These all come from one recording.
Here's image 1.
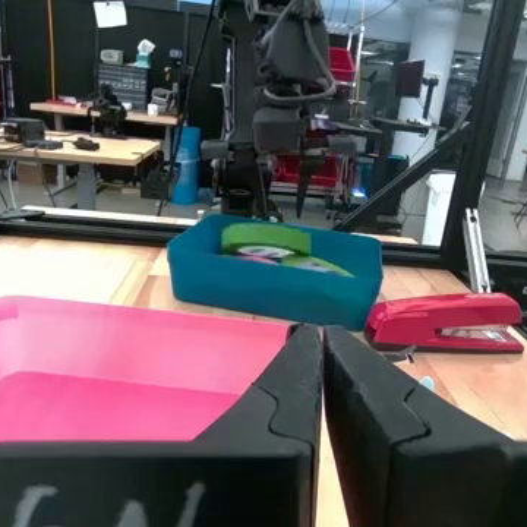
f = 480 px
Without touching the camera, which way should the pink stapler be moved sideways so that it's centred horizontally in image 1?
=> left
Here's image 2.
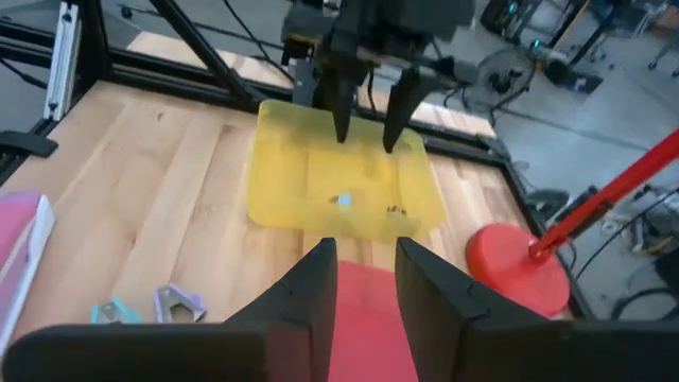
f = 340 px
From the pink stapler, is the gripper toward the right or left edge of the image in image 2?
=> right
